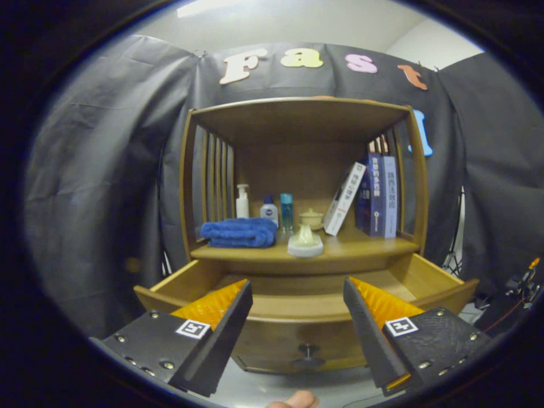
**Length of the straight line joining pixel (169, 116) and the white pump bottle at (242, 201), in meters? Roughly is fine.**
I get 0.66m.

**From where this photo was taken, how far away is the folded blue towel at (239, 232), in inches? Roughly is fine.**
Estimated at 17in.

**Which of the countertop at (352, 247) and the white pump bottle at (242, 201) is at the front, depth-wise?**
The countertop is closer to the camera.

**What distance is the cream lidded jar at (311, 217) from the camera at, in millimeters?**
The cream lidded jar at (311, 217) sits about 577mm away.

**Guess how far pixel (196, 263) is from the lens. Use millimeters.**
Roughly 372mm from the viewpoint.

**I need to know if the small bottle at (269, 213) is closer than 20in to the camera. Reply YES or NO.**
NO

